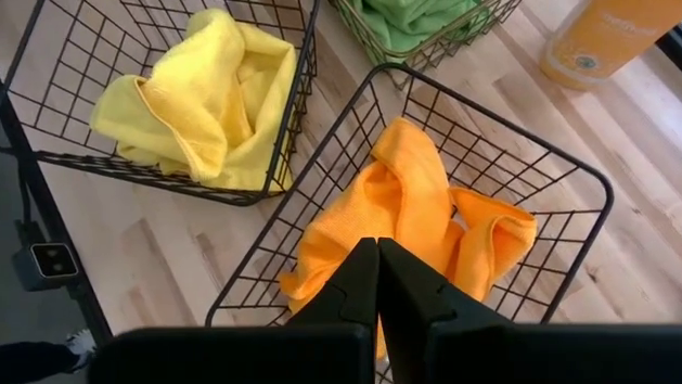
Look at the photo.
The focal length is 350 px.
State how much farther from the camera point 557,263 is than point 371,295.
31.3 cm farther.
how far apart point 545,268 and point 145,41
Looks like 57.6 cm.
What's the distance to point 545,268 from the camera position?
The camera is 37.6 cm from point 545,268.
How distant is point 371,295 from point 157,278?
That's roughly 42.8 cm.
